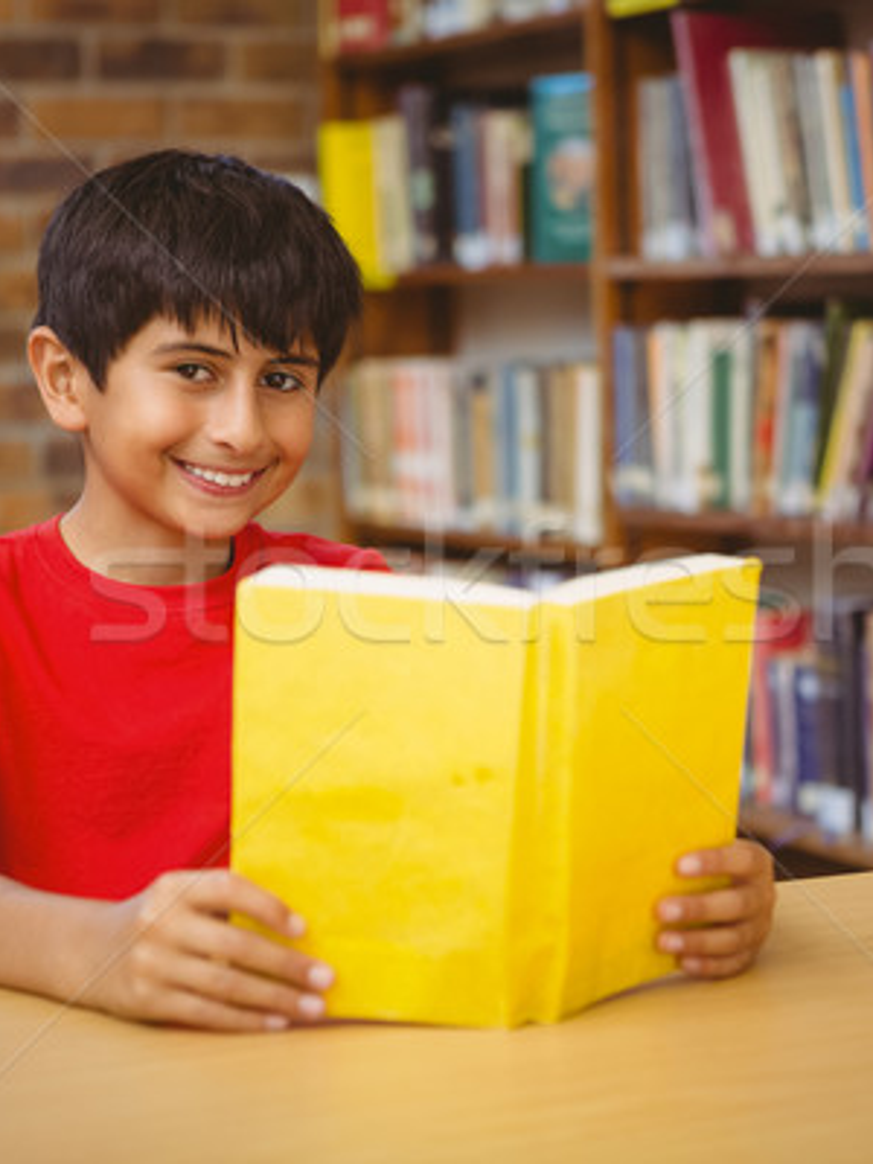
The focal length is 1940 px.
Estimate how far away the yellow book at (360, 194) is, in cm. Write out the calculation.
Edge pixels: (343, 120), (366, 287)
Real span: about 31.2 cm
Apparent span = sqrt((366 - 343)^2 + (287 - 120)^2) = 169 px
Depth = focal length * real span / apparent span = 1940 * 31.2 / 169 = 358.2 cm
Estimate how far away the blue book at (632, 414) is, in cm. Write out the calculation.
Edge pixels: (629, 326), (633, 503)
Real span: about 27.5 cm
Apparent span = sqrt((633 - 629)^2 + (503 - 326)^2) = 177 px
Depth = focal length * real span / apparent span = 1940 * 27.5 / 177 = 301.4 cm
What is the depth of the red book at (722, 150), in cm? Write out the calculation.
Edge pixels: (739, 15), (739, 255)
Real span: about 34.5 cm
Apparent span = 255 - 15 = 240 px
Depth = focal length * real span / apparent span = 1940 * 34.5 / 240 = 278.9 cm
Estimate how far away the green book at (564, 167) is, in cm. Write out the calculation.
Edge pixels: (560, 73), (560, 262)
Real span: about 30.7 cm
Apparent span = 262 - 73 = 189 px
Depth = focal length * real span / apparent span = 1940 * 30.7 / 189 = 315.1 cm
